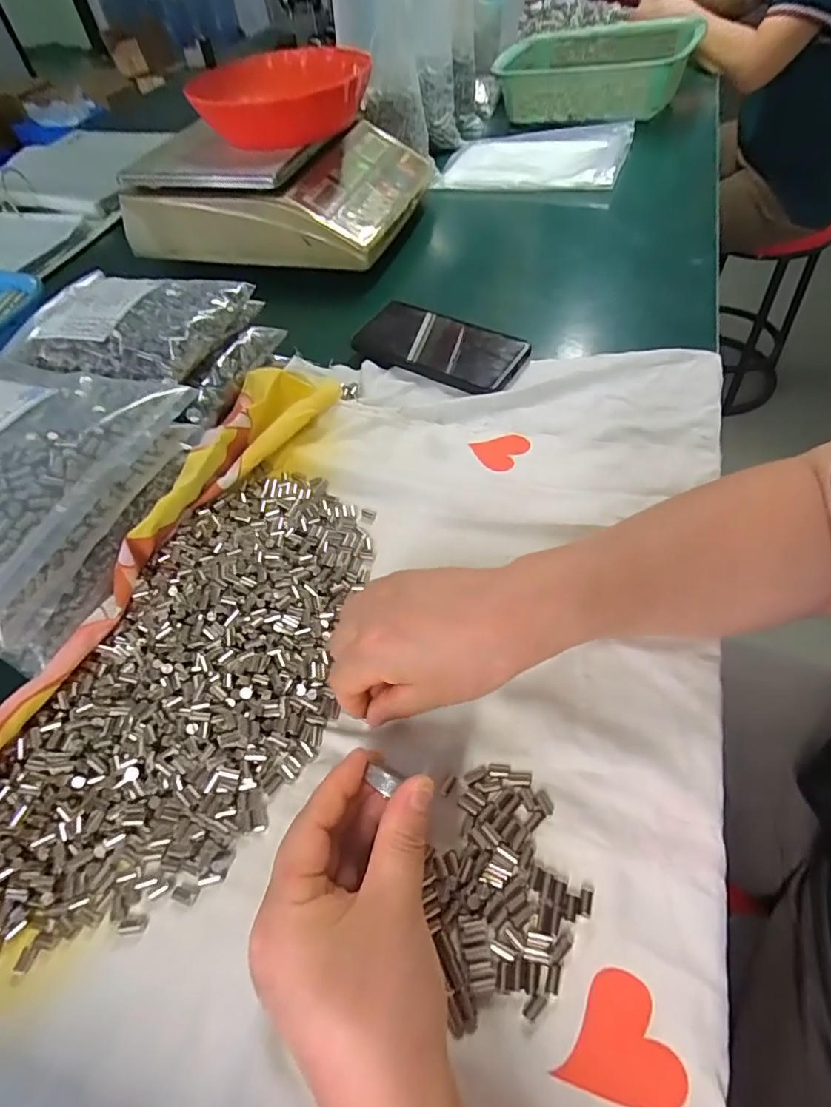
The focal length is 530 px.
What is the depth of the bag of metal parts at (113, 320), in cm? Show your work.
Endpoints: (0, 358), (254, 287)
Physical span ≈ 21.7 cm
Apparent span = √((254 − 0)² + (358 − 287)²) = 264 px
Depth = focal length × physical span / apparent span = 530 × 21.7 / 264 = 43.6 cm
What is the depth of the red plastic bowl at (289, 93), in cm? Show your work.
Endpoints: (184, 94), (372, 63)
Physical span ≈ 22.7 cm
Apparent span = √((372 − 184)² + (94 − 63)²) = 191 px
Depth = focal length × physical span / apparent span = 530 × 22.7 / 191 = 63.0 cm
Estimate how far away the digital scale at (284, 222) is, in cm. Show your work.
Endpoints: (135, 254), (435, 167)
Physical span ≈ 39.6 cm
Apparent span = √((435 − 135)² + (254 − 167)²) = 312 px
Depth = focal length × physical span / apparent span = 530 × 39.6 / 312 = 67.3 cm
